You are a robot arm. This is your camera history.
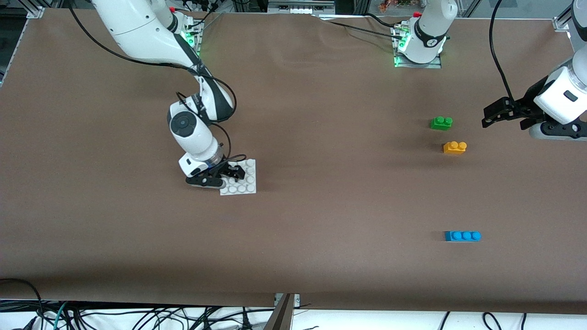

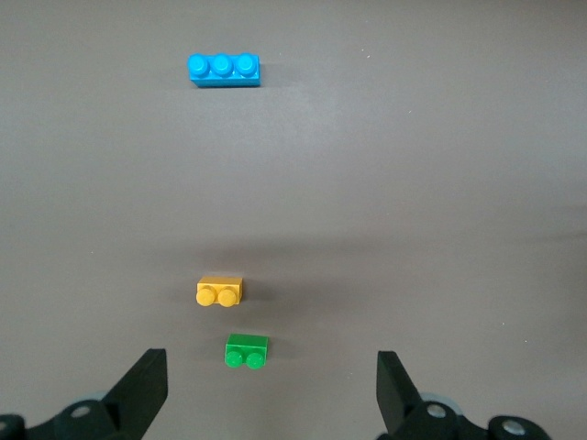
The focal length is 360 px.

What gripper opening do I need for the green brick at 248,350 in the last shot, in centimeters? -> 6.4cm
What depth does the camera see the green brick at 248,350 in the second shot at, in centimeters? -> 53.8cm
